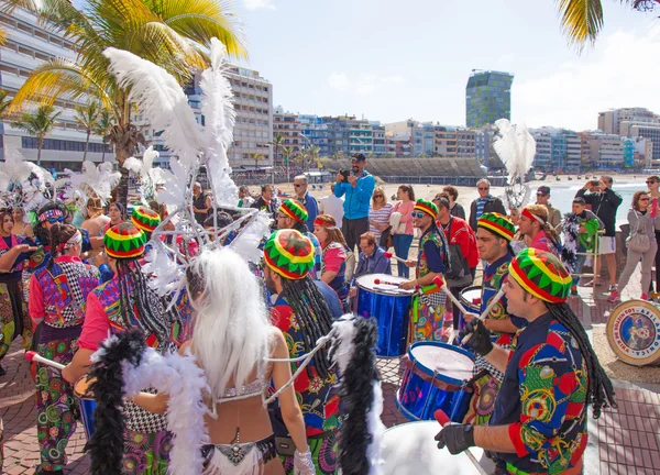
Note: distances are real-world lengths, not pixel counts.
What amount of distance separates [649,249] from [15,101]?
41.2 feet

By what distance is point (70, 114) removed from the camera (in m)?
60.6

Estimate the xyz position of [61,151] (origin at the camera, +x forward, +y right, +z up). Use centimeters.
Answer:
(5981, -3249, 1043)

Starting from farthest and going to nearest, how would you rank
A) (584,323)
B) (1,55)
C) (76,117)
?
1. (76,117)
2. (1,55)
3. (584,323)

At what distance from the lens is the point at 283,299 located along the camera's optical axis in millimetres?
2850

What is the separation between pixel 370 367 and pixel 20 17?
57795 millimetres

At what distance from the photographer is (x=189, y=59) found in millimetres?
9633

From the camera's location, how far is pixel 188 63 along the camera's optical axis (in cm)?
968

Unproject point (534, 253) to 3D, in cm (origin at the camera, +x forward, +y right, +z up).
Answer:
(241, 99, -8)

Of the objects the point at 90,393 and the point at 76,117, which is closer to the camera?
the point at 90,393

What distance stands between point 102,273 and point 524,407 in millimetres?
4642

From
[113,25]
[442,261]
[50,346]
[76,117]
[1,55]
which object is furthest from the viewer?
[76,117]

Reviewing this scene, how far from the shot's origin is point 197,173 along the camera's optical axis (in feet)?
8.82

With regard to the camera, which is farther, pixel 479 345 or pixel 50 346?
pixel 50 346

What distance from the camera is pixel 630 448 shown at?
12.9 feet

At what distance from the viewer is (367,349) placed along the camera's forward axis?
6.81 feet

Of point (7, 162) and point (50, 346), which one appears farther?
point (7, 162)

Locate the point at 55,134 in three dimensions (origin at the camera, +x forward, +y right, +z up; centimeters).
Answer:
(5788, -3208, 1202)

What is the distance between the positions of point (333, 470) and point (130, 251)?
6.18ft

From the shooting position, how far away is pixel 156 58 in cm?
930

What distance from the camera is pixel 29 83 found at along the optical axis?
10.5m

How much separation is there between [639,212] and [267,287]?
7.17 meters

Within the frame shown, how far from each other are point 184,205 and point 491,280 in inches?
90.8
